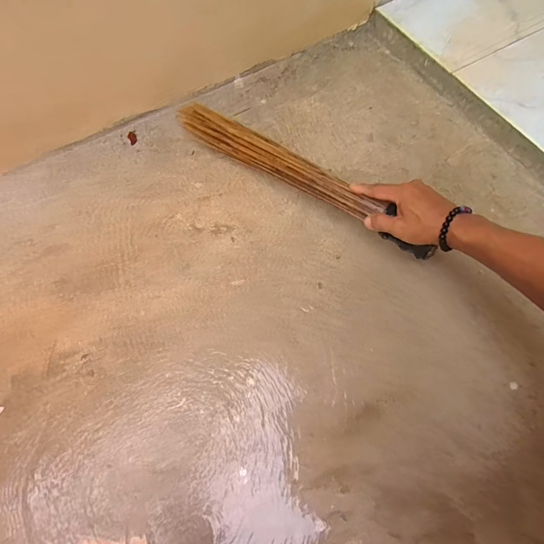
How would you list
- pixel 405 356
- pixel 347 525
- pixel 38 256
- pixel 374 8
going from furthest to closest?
pixel 374 8 > pixel 38 256 > pixel 405 356 > pixel 347 525

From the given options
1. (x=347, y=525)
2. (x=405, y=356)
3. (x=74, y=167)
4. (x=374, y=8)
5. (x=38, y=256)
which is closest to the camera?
(x=347, y=525)

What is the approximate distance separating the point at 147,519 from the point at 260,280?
33.5 centimetres

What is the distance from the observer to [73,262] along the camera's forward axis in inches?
21.50

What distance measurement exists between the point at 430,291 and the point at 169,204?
1.482ft

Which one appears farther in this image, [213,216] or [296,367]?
[213,216]

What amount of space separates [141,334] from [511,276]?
1.564 feet

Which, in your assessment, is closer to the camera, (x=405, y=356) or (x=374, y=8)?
(x=405, y=356)

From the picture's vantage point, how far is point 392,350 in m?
0.486

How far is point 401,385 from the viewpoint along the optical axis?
0.467 m

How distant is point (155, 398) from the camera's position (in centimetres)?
46.7

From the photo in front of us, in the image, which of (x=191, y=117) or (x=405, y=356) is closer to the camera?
(x=405, y=356)

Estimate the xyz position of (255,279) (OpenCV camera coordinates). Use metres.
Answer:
(-0.026, 0.012, 0.533)

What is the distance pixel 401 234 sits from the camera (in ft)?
1.448

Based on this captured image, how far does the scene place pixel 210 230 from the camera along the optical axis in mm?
569

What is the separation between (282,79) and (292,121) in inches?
4.45

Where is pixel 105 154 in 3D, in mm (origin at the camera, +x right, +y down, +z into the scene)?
(-306, -218, 627)

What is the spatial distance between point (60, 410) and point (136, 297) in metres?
0.180

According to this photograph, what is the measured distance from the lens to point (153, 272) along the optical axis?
0.540 m

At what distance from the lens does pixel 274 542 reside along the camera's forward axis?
403mm

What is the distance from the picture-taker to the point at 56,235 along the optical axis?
0.565 meters

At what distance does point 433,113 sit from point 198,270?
1.740 ft

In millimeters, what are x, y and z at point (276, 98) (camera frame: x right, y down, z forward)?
(9, -345, 675)
